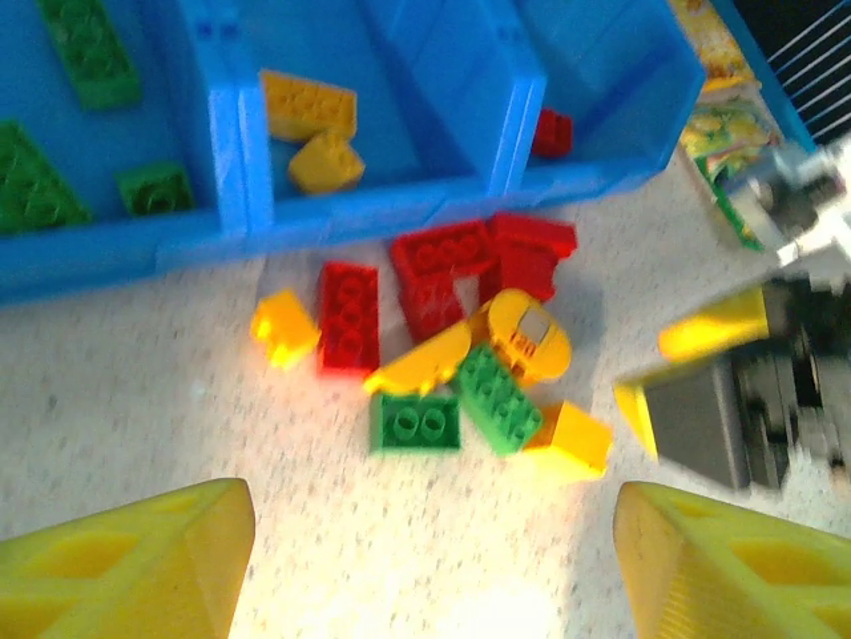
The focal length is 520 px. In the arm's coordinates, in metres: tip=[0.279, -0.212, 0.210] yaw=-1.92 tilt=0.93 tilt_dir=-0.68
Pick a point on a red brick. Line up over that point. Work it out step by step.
Red brick: pixel (552, 131)
Spot straight below the gripper: (279, 519)
Gap right in the image ≈ 0.174 m
Gap up in the image ≈ 0.286 m
Image right, in the arm's axes = (cos(yaw), sin(yaw)) = (cos(-1.92), sin(-1.92)) = (-0.342, -0.940)
Image up, in the arm's axes = (-sin(yaw), cos(yaw)) = (0.940, -0.342)
Move = gap right × image right + gap up × image up = 0.174 × (-0.342, -0.940) + 0.286 × (0.940, -0.342) = (0.209, -0.261) m
New position = tip + move = (0.279, -0.212) + (0.209, -0.261) = (0.488, -0.473) m
Length of the move = √(0.209² + (-0.261)²) = 0.334 m
Lined up already (within 0.02 m)? 0.334 ≥ 0.02, so no
